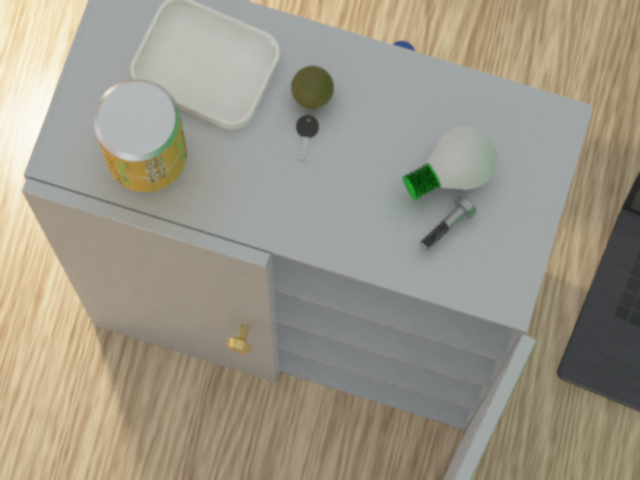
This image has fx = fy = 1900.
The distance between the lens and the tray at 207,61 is one hundred seventy-five centimetres.
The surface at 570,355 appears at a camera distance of two hundred thirty centimetres.
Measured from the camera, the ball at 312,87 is one hundred seventy-one centimetres away.
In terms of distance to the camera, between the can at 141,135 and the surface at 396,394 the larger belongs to the surface at 396,394.
